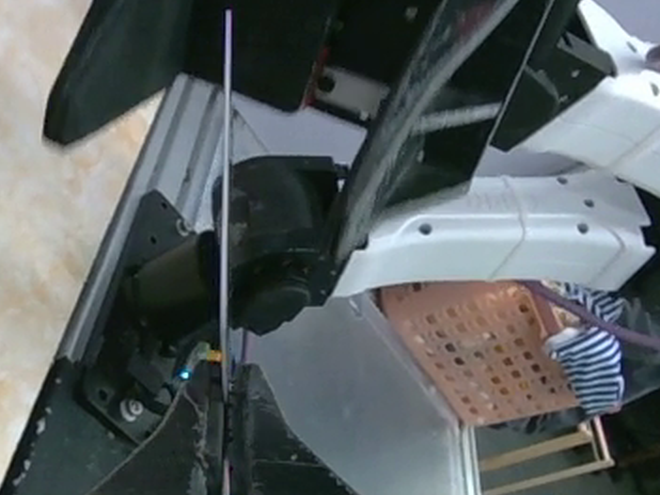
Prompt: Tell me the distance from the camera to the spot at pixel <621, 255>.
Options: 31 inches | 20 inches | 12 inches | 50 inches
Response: 20 inches

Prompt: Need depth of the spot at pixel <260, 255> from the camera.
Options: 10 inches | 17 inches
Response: 17 inches

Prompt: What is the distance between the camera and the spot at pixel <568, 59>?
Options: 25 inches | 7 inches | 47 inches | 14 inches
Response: 14 inches

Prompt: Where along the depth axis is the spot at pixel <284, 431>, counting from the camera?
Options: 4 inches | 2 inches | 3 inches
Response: 4 inches

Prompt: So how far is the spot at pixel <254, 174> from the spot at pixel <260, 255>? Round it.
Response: 2 inches

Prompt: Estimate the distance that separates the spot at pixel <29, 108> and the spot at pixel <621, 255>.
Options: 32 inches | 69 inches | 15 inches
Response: 15 inches

